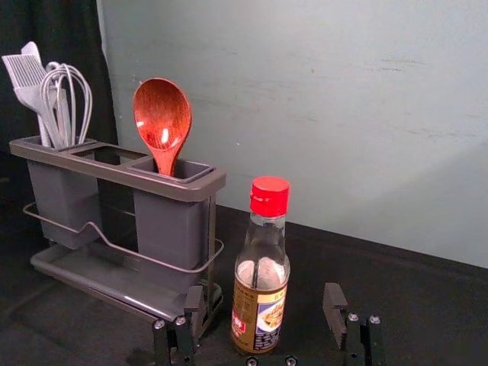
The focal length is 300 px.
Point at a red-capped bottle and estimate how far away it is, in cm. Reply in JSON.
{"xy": [261, 263], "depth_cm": 24.0}
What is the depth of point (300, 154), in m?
0.80
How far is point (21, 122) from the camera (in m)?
0.81
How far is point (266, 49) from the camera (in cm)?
74.3
